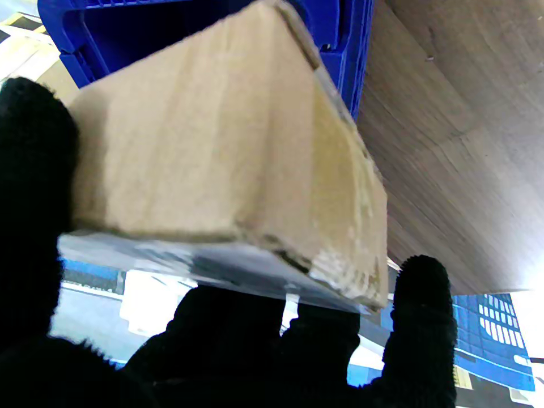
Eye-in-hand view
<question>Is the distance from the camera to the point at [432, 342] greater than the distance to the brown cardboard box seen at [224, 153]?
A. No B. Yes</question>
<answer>B</answer>
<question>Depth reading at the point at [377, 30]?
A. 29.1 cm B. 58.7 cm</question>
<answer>A</answer>
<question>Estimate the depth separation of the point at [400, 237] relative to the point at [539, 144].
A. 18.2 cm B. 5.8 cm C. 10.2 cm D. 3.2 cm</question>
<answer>A</answer>
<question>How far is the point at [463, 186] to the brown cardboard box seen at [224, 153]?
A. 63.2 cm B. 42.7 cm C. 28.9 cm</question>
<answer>B</answer>
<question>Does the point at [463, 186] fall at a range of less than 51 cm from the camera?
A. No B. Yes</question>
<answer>B</answer>
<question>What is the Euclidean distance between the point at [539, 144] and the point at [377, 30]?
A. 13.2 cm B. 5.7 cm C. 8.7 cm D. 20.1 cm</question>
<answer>D</answer>
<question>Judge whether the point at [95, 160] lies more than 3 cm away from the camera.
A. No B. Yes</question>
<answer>B</answer>
